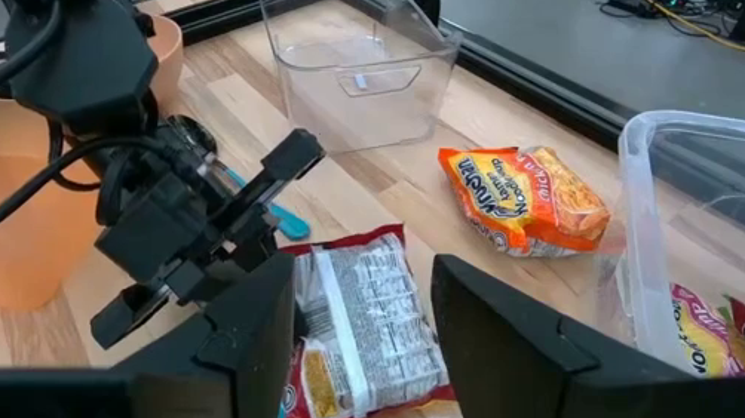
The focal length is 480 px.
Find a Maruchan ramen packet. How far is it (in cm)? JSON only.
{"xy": [367, 368], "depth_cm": 28.9}
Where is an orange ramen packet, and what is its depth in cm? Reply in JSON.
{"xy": [535, 209], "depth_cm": 36.3}
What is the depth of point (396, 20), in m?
0.61
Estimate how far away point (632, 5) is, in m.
2.66
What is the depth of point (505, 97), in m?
0.55
